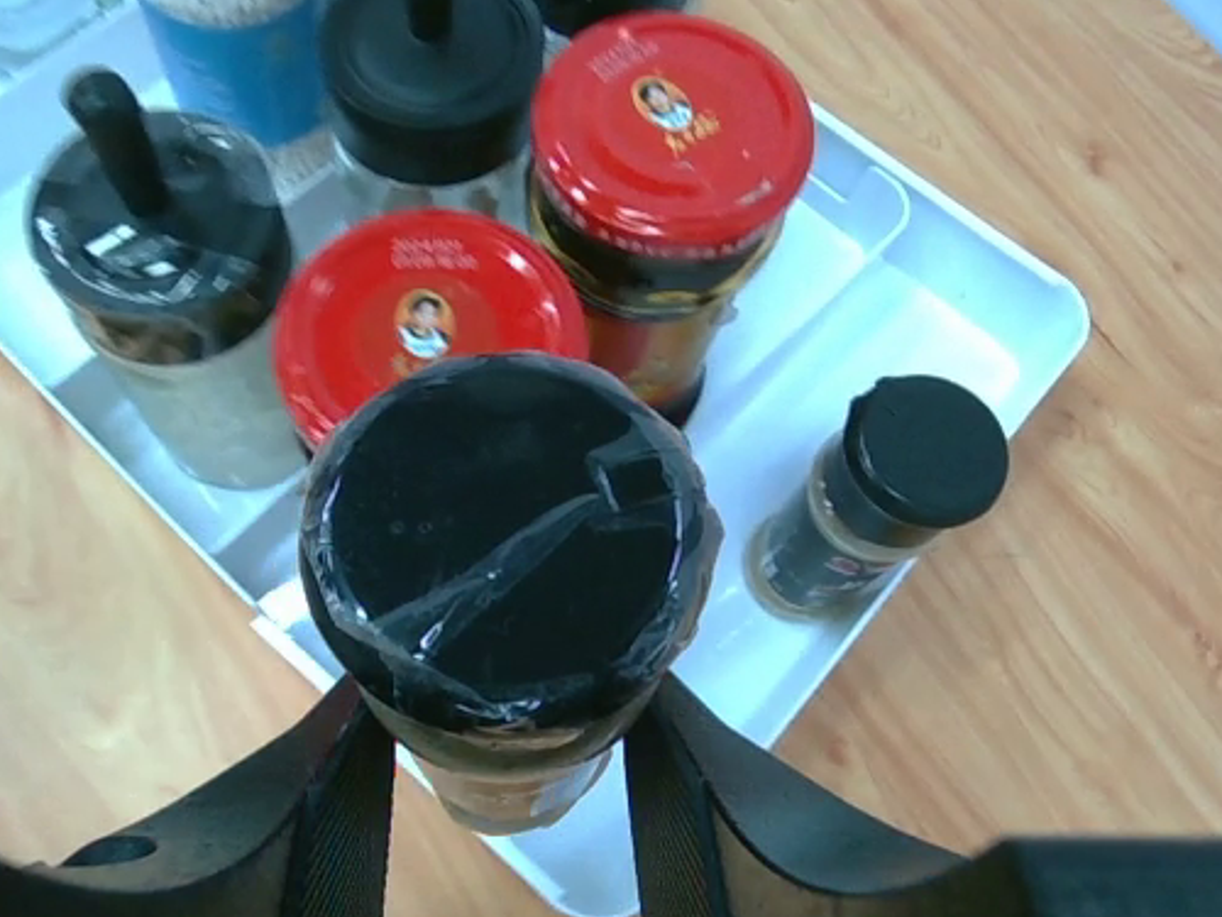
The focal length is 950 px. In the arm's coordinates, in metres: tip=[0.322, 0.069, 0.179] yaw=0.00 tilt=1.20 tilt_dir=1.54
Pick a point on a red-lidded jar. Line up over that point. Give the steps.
Red-lidded jar: pixel (673, 128)
Spot straight below the gripper: (512, 687)
Error right in the image ~ 0.038 m
Error up in the image ~ 0.132 m
Image right, in the arm's axes = (cos(yaw), sin(yaw)) = (cos(0.00), sin(0.00)) = (1.000, 0.000)
Image up, in the arm's axes = (-sin(yaw), cos(yaw)) = (0.000, 1.000)
Move = error right * image right + error up * image up = 0.038 * (1.000, 0.000) + 0.132 * (0.000, 1.000) = (0.038, 0.132) m
Goal = tip + move = (0.322, 0.069) + (0.038, 0.132) = (0.360, 0.201) m
Length of the move = sqrt(0.038**2 + 0.132**2) = 0.137 m
Already lined up (within 0.02 m)? 0.137 >= 0.02, so no
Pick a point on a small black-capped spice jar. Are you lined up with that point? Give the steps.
Small black-capped spice jar: pixel (912, 465)
Spot straight below the gripper: (512, 687)
Error right in the image ~ 0.101 m
Error up in the image ~ 0.066 m
Image right, in the arm's axes = (cos(yaw), sin(yaw)) = (cos(0.00), sin(0.00)) = (1.000, 0.000)
Image up, in the arm's axes = (-sin(yaw), cos(yaw)) = (0.000, 1.000)
Move = error right * image right + error up * image up = 0.101 * (1.000, 0.000) + 0.066 * (0.000, 1.000) = (0.101, 0.066) m
Goal = tip + move = (0.322, 0.069) + (0.101, 0.066) = (0.423, 0.135) m
Length of the move = sqrt(0.101**2 + 0.066**2) = 0.121 m
Lined up (within 0.02 m)? 0.121 >= 0.02, so no
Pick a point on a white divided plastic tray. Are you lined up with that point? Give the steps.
White divided plastic tray: pixel (881, 282)
Spot straight below the gripper: (512, 687)
Error right in the image ~ 0.153 m
Error up in the image ~ 0.191 m
Image right, in the arm's axes = (cos(yaw), sin(yaw)) = (cos(0.00), sin(0.00)) = (1.000, 0.000)
Image up, in the arm's axes = (-sin(yaw), cos(yaw)) = (0.000, 1.000)
Move = error right * image right + error up * image up = 0.153 * (1.000, 0.000) + 0.191 * (0.000, 1.000) = (0.153, 0.191) m
Goal = tip + move = (0.322, 0.069) + (0.153, 0.191) = (0.475, 0.260) m
Length of the move = sqrt(0.153**2 + 0.191**2) = 0.245 m
Lined up (within 0.02 m)? 0.245 >= 0.02, so no
